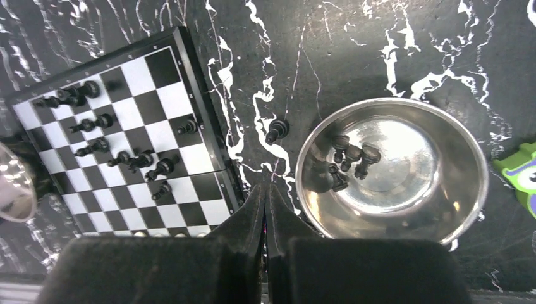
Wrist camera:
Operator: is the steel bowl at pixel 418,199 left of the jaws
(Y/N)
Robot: N
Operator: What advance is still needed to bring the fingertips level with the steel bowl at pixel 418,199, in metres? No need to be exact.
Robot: Around 0.05 m forward.
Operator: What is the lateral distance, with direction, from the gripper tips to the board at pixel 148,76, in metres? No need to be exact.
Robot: Approximately 0.12 m to the left.
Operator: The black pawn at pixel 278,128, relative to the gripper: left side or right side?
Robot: Right, that's it.
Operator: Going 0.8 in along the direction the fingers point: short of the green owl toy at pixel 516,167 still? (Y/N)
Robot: Y
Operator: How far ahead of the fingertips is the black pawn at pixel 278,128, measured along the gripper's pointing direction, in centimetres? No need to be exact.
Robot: Approximately 10 cm.
